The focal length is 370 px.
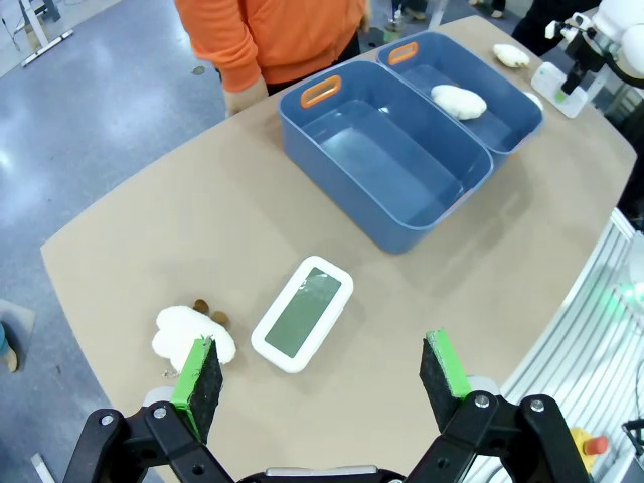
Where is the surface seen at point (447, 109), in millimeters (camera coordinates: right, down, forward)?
(219, -240, 581)

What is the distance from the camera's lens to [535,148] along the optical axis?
625 mm

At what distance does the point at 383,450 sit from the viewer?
39.7 centimetres

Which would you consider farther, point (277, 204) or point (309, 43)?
point (309, 43)

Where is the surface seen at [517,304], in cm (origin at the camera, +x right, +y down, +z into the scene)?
(29.3, 8.6, 48.8)

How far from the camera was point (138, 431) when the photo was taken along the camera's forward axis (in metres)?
0.09

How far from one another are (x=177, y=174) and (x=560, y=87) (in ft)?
2.59

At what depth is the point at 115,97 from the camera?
5.898 feet

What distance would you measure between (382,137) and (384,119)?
0.04 meters

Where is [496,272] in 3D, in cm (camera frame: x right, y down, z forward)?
(26.3, 3.8, 50.7)

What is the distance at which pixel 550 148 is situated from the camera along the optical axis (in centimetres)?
63.2

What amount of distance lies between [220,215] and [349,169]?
205 millimetres

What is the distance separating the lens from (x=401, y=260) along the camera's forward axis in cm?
50.3

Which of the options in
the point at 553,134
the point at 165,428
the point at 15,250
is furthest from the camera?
the point at 15,250

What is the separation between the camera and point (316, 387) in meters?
0.42

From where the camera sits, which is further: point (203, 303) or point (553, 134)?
point (553, 134)

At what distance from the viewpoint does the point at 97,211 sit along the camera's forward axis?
1.634 ft

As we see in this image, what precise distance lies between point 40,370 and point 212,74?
5.823 ft

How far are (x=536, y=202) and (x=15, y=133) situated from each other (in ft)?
8.79

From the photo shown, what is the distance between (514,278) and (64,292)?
676mm

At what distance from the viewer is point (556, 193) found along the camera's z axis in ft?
1.92

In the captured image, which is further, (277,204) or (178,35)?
(178,35)

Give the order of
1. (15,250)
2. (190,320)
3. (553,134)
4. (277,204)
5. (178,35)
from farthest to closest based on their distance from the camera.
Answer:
(178,35), (15,250), (553,134), (277,204), (190,320)
